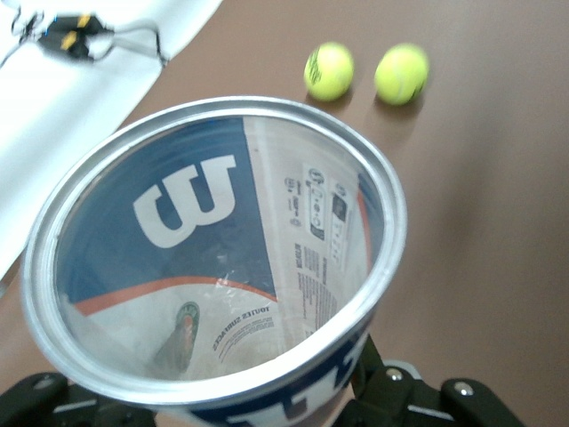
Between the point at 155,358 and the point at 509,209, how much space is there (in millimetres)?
404

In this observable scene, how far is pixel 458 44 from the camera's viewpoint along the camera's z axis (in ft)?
1.692

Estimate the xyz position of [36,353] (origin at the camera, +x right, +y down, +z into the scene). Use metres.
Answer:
(-0.301, 0.164, 0.410)

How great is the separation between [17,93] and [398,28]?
72.5 centimetres

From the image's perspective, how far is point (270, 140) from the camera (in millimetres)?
126

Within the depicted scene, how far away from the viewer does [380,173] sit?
0.101 meters

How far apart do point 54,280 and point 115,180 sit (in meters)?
0.040

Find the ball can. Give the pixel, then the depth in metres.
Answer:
(213, 258), 0.157 metres

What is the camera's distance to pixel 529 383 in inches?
12.29

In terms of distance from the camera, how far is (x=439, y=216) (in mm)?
400

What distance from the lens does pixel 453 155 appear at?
0.433m

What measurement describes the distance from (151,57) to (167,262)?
64.1 centimetres

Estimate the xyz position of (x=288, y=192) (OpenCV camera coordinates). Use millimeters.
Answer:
(0, -10, 138)

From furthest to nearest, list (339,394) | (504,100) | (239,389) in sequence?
(504,100) > (339,394) > (239,389)

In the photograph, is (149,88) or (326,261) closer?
(326,261)

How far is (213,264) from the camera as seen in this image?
15.9 cm

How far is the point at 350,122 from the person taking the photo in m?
0.488

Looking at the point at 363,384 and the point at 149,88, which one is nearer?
the point at 363,384
